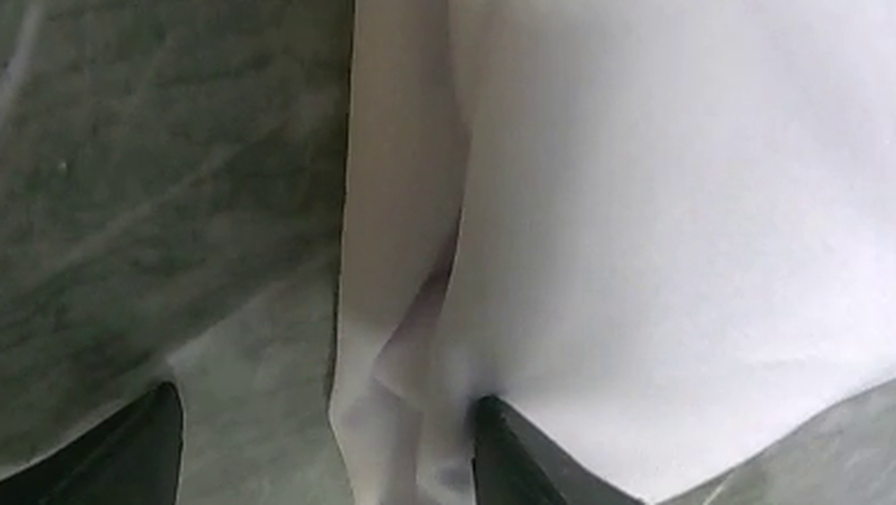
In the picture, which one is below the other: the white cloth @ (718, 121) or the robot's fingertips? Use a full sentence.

In the picture, the robot's fingertips are below the white cloth @ (718, 121).

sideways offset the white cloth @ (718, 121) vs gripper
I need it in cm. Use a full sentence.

The side offset from the fingertips to the white cloth @ (718, 121) works out to 6.2cm right.

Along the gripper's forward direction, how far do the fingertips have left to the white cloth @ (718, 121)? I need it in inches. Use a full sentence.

Moving straight along its axis, the tool tip reaches the level of the white cloth @ (718, 121) after 1.3in.

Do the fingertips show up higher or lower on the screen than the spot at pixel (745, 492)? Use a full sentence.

The fingertips are higher in the image.

